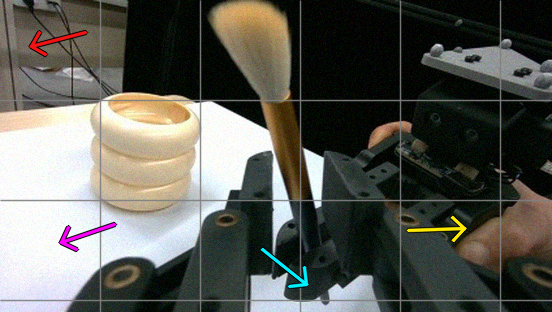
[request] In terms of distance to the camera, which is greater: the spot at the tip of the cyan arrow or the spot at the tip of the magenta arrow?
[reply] spot at the tip of the magenta arrow
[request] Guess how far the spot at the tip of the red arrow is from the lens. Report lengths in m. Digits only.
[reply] 1.300
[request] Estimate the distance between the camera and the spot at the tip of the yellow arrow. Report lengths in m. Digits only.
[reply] 0.128
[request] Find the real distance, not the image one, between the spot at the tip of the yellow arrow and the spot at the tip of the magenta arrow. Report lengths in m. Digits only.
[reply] 0.290
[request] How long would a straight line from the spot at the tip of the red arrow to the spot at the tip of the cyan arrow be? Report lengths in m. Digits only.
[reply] 1.744
